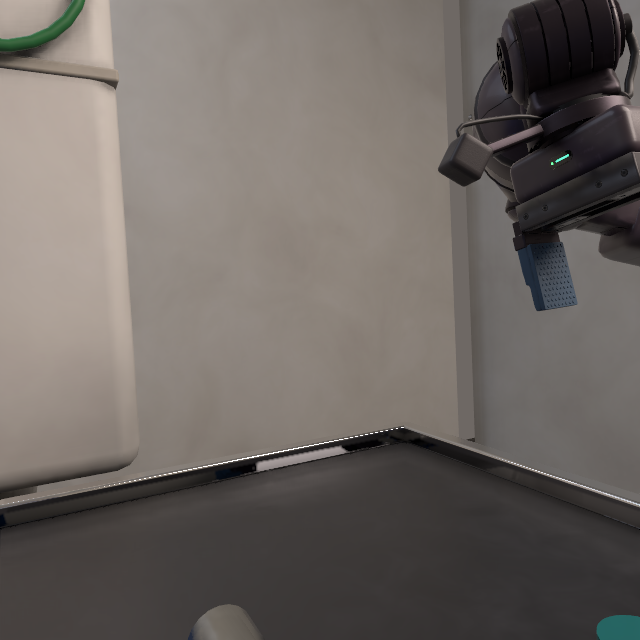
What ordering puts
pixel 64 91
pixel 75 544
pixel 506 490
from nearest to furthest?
pixel 75 544, pixel 506 490, pixel 64 91

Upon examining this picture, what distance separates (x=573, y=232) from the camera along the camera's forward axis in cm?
222.7

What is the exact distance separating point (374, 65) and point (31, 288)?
2074 millimetres

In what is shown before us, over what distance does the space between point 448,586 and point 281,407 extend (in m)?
1.768

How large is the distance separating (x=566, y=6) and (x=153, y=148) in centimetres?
182.9

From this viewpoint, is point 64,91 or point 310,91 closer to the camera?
point 64,91

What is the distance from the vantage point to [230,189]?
2.098 m

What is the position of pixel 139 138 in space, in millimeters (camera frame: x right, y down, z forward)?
(-655, -659, 1936)

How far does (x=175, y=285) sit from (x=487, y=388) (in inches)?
64.73

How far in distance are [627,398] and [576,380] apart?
0.225 m

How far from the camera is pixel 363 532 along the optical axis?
0.594 metres

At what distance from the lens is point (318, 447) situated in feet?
2.790

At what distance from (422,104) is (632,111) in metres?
2.380

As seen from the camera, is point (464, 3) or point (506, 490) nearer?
point (506, 490)

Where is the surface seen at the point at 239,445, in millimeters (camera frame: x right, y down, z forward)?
(-323, 504, 2140)

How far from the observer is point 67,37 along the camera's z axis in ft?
2.537

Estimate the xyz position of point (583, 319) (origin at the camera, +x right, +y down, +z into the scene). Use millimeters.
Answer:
(1094, -2, 2214)

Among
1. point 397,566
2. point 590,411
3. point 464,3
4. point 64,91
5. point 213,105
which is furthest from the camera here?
point 464,3

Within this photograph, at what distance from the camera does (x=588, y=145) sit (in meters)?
0.350

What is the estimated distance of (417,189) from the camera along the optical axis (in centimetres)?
252.0

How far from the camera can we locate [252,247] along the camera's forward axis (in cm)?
214.6

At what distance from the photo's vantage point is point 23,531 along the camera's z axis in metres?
0.642
